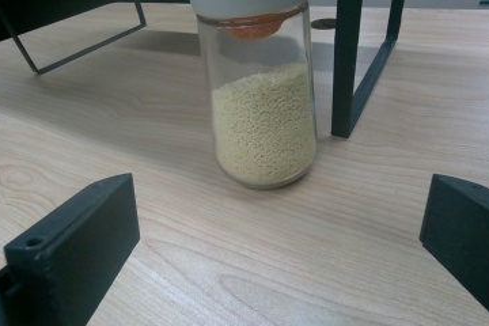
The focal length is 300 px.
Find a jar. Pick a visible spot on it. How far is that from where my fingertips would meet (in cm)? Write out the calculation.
Where the fingertips would meet: at (275, 185), depth ≈ 11.2 cm
Jar: at (253, 30), depth ≈ 12.4 cm
Ahead = object depth − fingertip depth = 12.4 − 11.2 = 1.2 cm
Right of the fingertips ≈ -0.8 cm
Down from the fingertips ≈ -6.4 cm
Straight-line distance = √(ahead² + right² + down²) = √(1.2² + (-0.8)² + (-6.4)²) = 6.6 cm
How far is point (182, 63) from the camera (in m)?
0.35
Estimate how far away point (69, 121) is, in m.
0.27
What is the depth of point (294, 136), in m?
0.16
